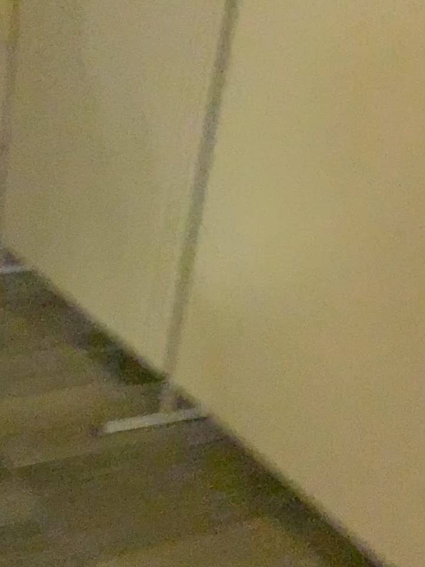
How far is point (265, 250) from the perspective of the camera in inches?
89.1

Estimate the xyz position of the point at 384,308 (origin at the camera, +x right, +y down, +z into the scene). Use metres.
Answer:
(0.35, 0.05, 1.95)

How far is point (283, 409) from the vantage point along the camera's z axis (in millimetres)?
2239

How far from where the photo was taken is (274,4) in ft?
7.16

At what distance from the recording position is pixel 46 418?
2.58m

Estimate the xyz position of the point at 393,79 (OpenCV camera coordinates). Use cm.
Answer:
(36, -41, 189)

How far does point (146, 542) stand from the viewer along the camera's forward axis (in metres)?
2.13

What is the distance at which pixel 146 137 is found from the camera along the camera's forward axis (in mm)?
2657

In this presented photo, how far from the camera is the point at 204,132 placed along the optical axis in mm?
2443

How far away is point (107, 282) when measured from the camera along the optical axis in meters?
2.91

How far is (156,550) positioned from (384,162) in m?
0.99

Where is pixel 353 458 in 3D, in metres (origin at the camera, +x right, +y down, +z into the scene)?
(0.30, 0.38, 2.05)

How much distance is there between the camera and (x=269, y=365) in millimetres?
2272
